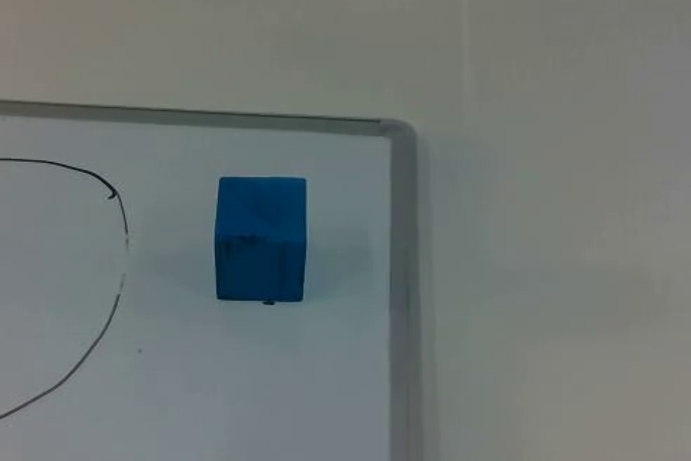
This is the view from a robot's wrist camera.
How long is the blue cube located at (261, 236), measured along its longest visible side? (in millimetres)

69

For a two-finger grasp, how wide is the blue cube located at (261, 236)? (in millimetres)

48

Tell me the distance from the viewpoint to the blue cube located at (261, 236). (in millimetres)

446

